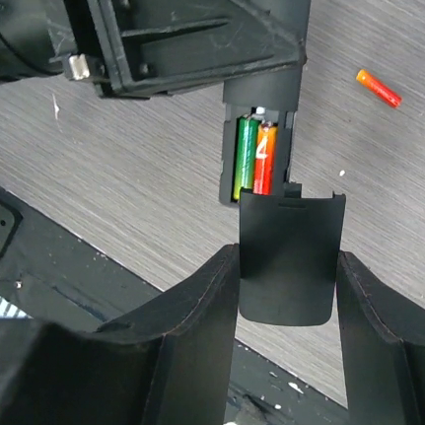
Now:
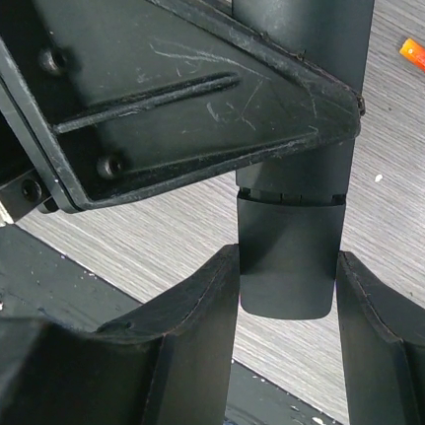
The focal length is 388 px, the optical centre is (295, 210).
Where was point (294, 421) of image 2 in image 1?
[272, 387]
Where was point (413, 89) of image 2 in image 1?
[367, 106]
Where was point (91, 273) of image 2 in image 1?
[102, 254]
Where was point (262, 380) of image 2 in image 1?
[246, 348]
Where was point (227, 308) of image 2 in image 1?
on the gripper
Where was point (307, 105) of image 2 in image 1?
moved
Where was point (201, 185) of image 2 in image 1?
[202, 179]
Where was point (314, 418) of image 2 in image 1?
[289, 383]
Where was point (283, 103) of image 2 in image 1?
moved
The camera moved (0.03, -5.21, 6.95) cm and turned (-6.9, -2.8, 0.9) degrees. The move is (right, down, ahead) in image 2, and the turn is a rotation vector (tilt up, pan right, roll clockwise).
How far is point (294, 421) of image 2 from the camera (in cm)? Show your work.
In image 1: (272, 387)
Lens distortion: small
With the camera's turn undone = (272, 387) rotated by (6.9, 2.8, -0.9) degrees = (294, 333)
Shift in y = 333 - 421 = -88 px
Pixels from centre = 333 - 210 = 123 px
Depth = (focal length · move down - pixels from centre · move ahead) / shift = (388 · (-5.21) - 123 · 6.95) / (-88) = (-2021.48 - 854.85) / (-88) = -2876.33 / (-88) = 32.7 cm
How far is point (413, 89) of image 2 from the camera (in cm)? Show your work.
In image 1: (367, 106)
Lens distortion: small
With the camera's turn undone = (367, 106) rotated by (6.9, 2.8, -0.9) degrees = (388, 51)
Shift in y = 51 - 89 = -38 px
Pixels from centre = 51 - 210 = -159 px
Depth = (focal length · move down - pixels from centre · move ahead) / shift = (388 · (-5.21) - (-159) · 6.95) / (-38) = (-2021.48 - (-1105.05)) / (-38) = -916.43 / (-38) = 24.1 cm
